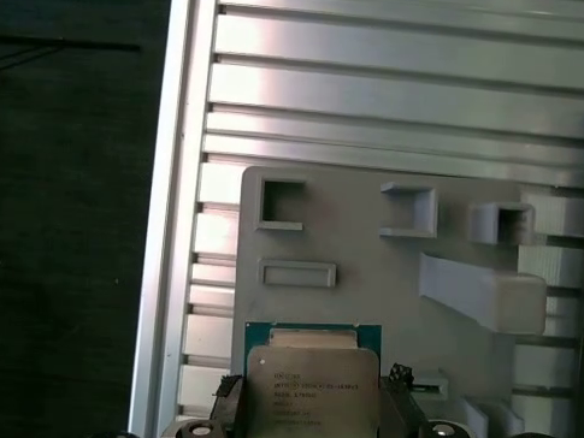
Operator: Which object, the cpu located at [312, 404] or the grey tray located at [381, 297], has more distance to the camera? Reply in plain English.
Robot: Looks like the grey tray.
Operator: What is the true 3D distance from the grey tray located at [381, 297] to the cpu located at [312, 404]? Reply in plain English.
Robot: Best guess: 225 mm.
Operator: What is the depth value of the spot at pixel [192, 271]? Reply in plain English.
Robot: I'd estimate 376 mm.
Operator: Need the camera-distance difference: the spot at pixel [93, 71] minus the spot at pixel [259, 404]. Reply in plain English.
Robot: 1045 mm.
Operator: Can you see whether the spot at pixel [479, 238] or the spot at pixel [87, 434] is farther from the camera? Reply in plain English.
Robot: The spot at pixel [87, 434] sits farther back.
